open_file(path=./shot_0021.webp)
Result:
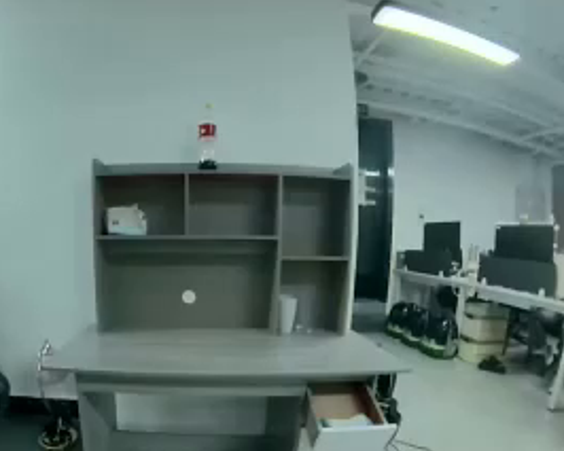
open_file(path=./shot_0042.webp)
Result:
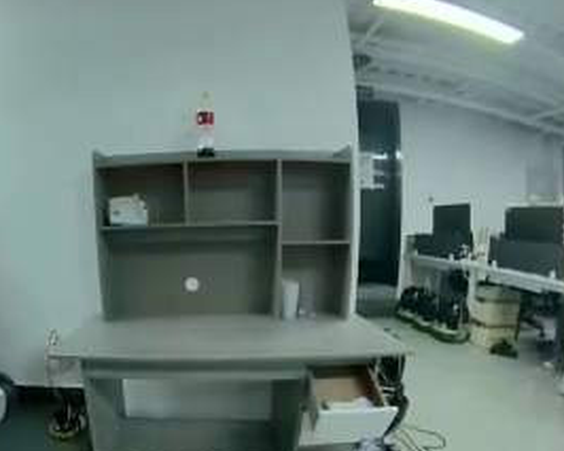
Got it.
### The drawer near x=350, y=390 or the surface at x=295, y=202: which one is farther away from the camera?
surface at x=295, y=202

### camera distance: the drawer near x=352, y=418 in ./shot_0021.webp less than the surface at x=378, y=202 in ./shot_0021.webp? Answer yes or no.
yes

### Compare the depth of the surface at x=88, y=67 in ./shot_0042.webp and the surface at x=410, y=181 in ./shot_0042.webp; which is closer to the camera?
surface at x=88, y=67 in ./shot_0042.webp

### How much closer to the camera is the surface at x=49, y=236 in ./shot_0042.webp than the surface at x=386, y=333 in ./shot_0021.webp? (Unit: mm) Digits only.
2769

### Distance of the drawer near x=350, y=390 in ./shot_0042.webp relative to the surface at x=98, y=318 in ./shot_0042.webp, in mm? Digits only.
902

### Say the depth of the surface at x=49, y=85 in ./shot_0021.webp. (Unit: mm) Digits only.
1031

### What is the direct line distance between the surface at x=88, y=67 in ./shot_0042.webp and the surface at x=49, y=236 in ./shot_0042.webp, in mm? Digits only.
694

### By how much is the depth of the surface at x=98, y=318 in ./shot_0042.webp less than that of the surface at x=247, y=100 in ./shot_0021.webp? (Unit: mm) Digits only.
218

